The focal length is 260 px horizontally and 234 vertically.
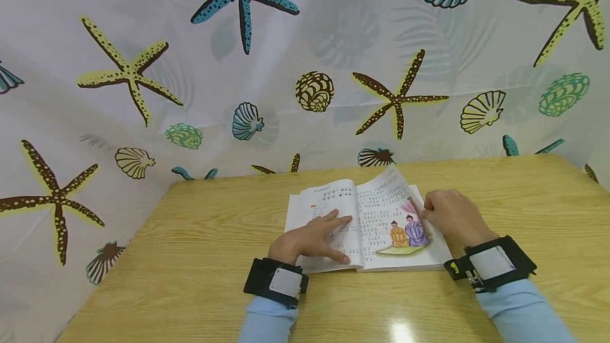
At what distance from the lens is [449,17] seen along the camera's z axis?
0.443 m

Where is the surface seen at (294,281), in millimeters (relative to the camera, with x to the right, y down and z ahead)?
(-14, 164, 349)

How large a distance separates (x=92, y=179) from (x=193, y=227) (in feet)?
0.718

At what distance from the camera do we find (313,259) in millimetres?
455

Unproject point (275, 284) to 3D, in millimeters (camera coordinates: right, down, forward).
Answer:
(-38, 163, 339)

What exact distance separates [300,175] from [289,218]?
0.168m

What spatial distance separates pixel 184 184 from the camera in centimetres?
73.5

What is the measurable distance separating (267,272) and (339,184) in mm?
291

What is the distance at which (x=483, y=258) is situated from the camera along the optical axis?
12.54 inches

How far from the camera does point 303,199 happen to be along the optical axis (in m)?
0.594

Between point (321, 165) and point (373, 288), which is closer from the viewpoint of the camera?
point (373, 288)

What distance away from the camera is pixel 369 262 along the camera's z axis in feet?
1.439

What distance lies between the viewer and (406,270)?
42.4cm

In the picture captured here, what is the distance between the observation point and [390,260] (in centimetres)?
43.6

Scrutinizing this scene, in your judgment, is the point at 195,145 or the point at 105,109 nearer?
the point at 105,109

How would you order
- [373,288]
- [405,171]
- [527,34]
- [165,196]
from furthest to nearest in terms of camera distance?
[165,196]
[405,171]
[527,34]
[373,288]

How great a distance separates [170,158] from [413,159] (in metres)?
0.621

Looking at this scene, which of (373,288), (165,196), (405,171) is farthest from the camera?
(165,196)

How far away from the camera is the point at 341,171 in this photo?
2.218 ft

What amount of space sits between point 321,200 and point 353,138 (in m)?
0.187

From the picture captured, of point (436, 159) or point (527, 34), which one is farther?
point (436, 159)

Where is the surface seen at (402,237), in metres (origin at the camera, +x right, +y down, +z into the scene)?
(0.173, 0.131, 0.460)

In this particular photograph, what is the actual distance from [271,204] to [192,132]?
0.272 meters
